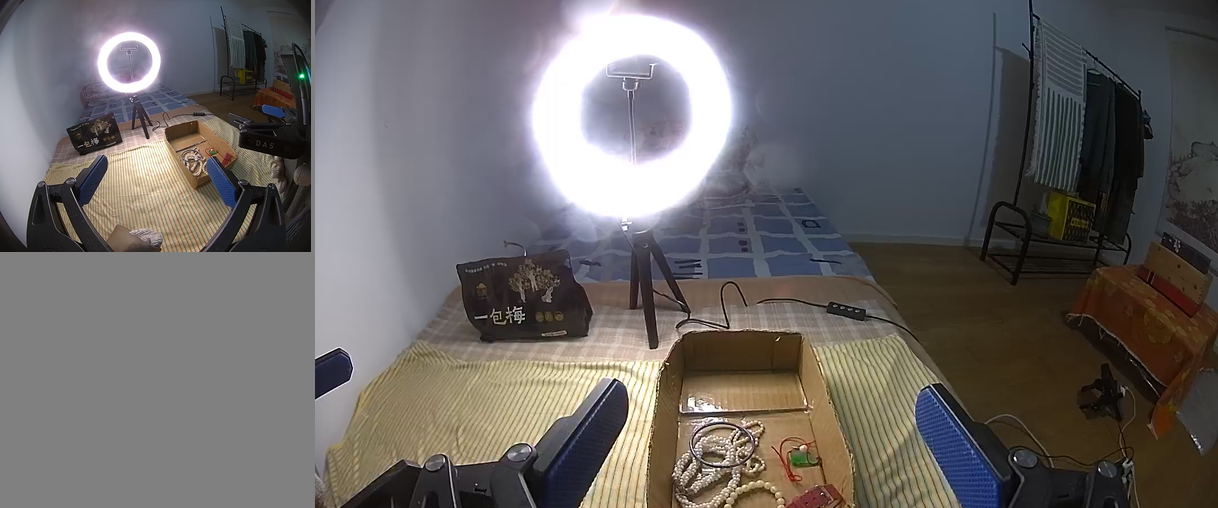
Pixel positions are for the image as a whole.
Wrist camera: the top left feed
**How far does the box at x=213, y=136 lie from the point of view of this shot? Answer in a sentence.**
The box at x=213, y=136 appears at a camera distance of 0.418 metres.

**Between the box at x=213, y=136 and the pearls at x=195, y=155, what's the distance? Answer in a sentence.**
The box at x=213, y=136 and the pearls at x=195, y=155 are 0.110 metres apart.

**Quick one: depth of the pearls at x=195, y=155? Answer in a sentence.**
The pearls at x=195, y=155 appears at a camera distance of 0.391 metres.

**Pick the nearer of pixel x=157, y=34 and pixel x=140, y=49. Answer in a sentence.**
Comparing how far pixel x=157, y=34 and pixel x=140, y=49 are from the camera, the nearer is pixel x=140, y=49.

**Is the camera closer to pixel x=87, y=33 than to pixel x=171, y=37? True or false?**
True.

